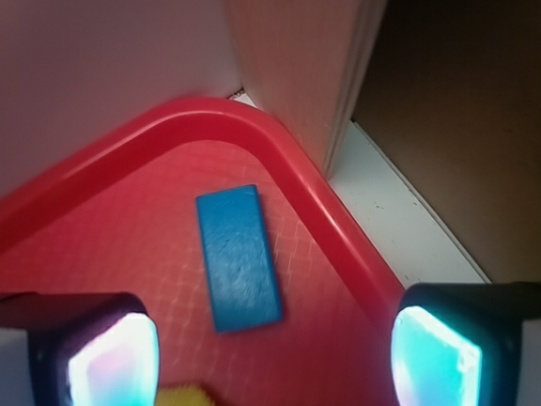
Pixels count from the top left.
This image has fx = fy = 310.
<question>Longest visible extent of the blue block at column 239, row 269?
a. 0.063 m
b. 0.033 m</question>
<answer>a.</answer>
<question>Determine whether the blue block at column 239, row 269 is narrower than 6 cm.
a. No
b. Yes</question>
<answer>b.</answer>
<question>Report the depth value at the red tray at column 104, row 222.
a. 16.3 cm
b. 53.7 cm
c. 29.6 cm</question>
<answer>a.</answer>
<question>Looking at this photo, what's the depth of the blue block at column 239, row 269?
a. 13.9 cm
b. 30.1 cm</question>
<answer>a.</answer>
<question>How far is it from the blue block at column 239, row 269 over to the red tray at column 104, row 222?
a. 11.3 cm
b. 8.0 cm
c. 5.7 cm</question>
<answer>b.</answer>
